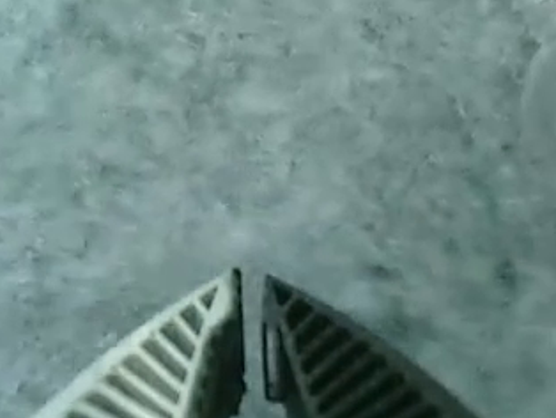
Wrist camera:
Please verify whether the lens is less than 24 cm from the spot at (64, 317). Write 1 for yes and 0 for no.

1

is the camera less than 30 cm away from the spot at (36, 0)
Write 1 for yes and 0 for no.

1

Tell me how far into the scene the spot at (514, 224) sits, measured from the camera. (in cm) Leave out the unit.

15.5

What depth would a depth sensor at the camera report for the spot at (362, 153) in cm? Leave out the unit.

15.3

I need the actual distance from the spot at (362, 153) to the spot at (505, 163), not the on-screen one. (in cm) Leave out the unit.

2.9

Measure how far the spot at (514, 224) and the spot at (110, 199) are from each other. (in cm) Leave out the unit.

7.7

